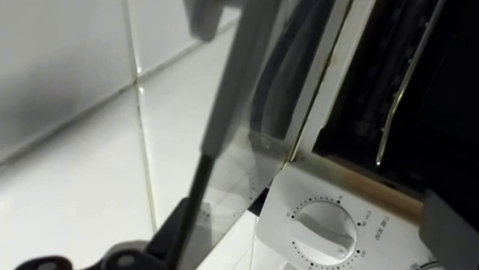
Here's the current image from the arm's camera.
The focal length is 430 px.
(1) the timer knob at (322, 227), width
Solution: About 1.6 inches.
